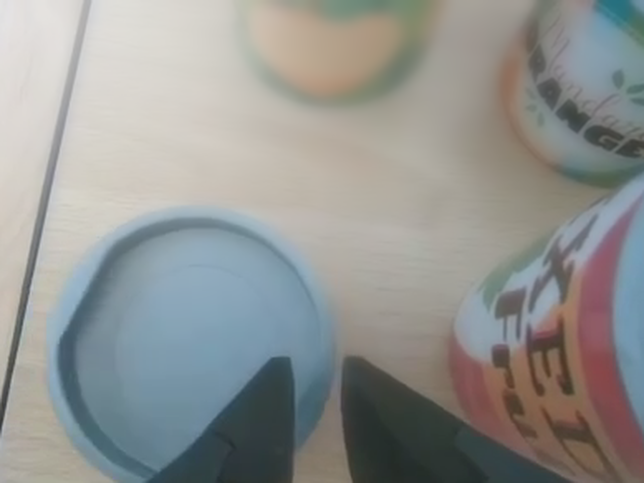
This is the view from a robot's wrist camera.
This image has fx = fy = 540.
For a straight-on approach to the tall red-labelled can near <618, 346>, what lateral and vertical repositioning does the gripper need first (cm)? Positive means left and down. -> [-3.2, -2.7]
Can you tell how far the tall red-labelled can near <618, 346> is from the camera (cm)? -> 6.5
